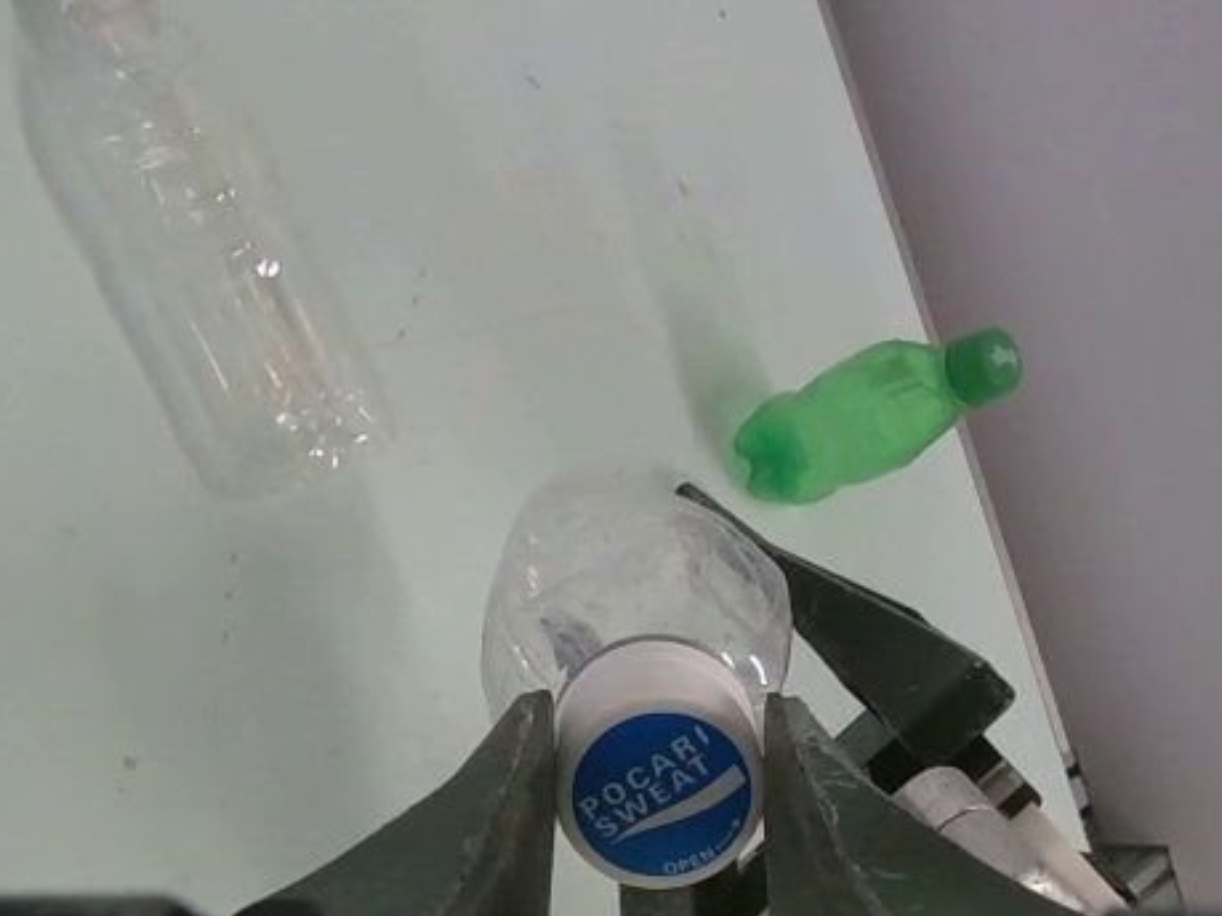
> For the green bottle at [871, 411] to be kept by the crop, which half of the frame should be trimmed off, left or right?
left
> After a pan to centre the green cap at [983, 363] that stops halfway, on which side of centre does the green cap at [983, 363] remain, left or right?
right
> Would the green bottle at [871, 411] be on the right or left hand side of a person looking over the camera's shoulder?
right
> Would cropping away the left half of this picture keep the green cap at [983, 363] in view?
yes
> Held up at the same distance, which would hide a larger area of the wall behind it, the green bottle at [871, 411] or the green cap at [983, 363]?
the green bottle
